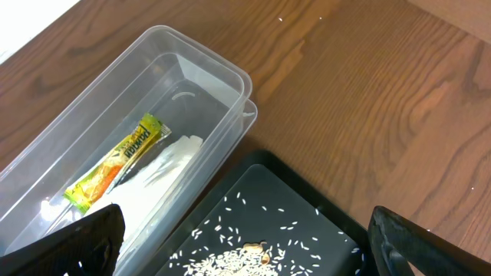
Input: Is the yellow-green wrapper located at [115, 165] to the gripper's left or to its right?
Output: With respect to the fingers, the yellow-green wrapper located at [115, 165] is located on the left.
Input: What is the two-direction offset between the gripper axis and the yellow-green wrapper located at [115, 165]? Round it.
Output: The alignment correction needed for the yellow-green wrapper located at [115, 165] in the gripper frame is 15 cm left and 8 cm down.
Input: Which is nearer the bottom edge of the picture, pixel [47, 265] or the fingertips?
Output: Pixel [47, 265] is closer to the bottom edge than the fingertips.
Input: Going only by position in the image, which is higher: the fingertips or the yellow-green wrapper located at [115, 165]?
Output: In the image, the yellow-green wrapper located at [115, 165] appears higher than the fingertips.
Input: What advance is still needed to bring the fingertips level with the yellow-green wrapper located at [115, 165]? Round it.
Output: The forward distance from the fingertips along the gripper's pointing direction to the yellow-green wrapper located at [115, 165] is 18 cm.
